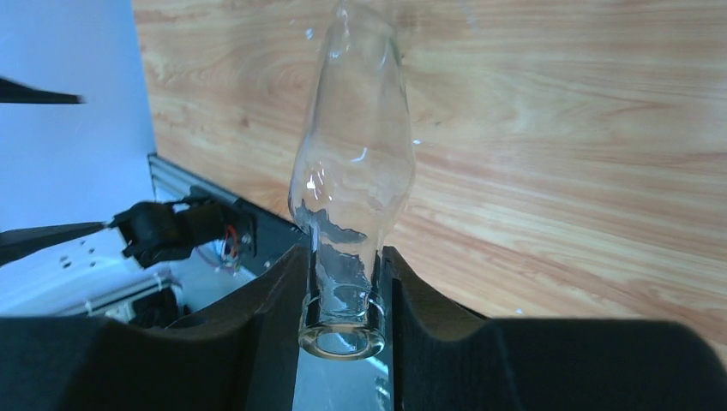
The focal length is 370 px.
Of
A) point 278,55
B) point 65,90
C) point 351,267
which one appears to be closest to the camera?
point 351,267

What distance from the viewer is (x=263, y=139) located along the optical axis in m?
0.482

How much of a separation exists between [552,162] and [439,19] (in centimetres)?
13.6

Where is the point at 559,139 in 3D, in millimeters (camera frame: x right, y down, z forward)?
(134, -43, 245)

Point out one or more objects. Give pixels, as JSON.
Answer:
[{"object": "bottle", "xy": [356, 171]}]

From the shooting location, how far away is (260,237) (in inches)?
21.56

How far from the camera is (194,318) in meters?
0.073

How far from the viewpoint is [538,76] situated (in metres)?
0.244

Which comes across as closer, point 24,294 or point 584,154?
point 584,154

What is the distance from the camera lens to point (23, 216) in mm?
663

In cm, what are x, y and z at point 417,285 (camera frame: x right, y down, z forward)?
(1.5, 2.2, 9.7)

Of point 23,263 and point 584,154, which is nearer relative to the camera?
point 584,154

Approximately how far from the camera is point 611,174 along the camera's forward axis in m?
0.230

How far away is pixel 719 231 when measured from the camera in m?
0.203

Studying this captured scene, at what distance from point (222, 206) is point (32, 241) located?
1.122 ft

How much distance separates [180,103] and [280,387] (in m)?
0.633

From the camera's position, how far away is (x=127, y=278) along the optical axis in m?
0.814

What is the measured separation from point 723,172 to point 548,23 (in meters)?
0.129
